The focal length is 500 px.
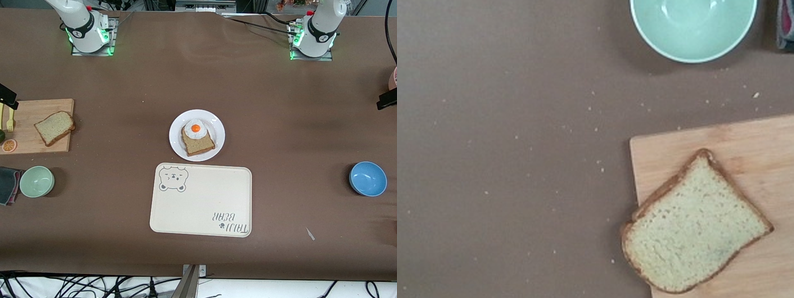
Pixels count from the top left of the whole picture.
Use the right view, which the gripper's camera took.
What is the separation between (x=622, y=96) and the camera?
0.534m

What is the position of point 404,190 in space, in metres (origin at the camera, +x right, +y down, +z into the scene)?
(-0.211, 0.046, 0.566)

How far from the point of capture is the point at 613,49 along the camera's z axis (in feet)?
1.724

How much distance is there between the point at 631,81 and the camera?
0.530 m

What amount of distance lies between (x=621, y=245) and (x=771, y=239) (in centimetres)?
16.6

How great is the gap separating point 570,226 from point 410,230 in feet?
0.593

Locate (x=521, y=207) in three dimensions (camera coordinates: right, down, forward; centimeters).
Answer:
(-8.2, 6.5, 56.0)

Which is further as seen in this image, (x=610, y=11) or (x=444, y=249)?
(x=444, y=249)

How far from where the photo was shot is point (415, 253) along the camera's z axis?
0.577 meters

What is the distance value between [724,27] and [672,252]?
0.785 ft

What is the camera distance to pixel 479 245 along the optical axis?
0.571 metres

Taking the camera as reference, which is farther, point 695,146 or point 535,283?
point 535,283

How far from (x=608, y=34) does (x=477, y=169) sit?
20.5 cm

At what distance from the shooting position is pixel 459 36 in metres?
0.534

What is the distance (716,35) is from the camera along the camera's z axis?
487mm

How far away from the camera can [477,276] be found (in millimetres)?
577

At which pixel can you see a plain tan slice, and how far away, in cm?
(697, 241), 52.3 cm
